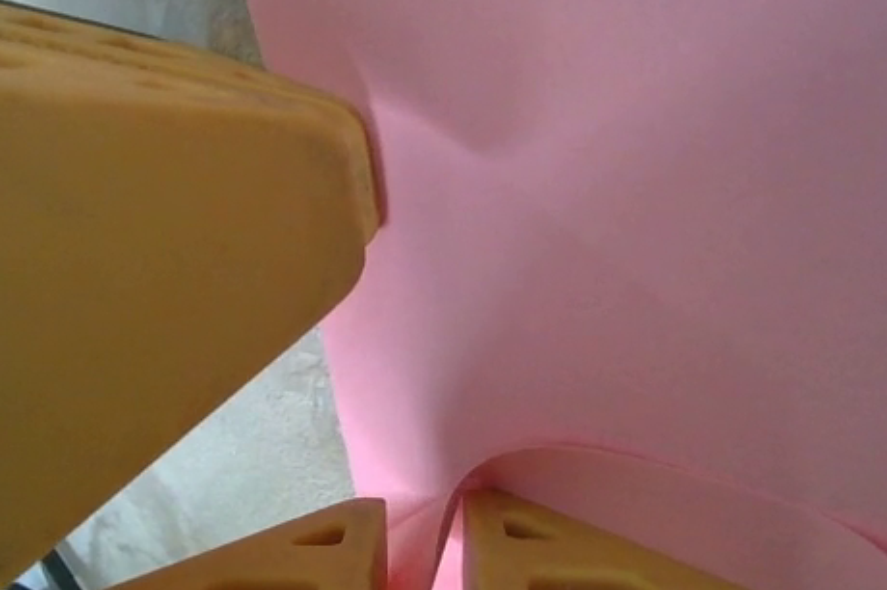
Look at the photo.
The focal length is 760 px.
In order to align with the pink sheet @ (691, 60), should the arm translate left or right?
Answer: right
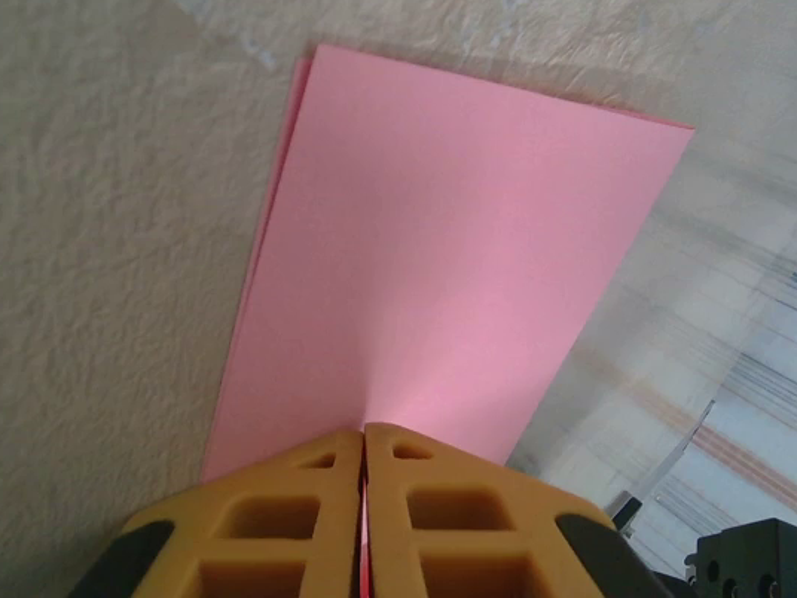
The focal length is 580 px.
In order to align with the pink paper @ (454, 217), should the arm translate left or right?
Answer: right
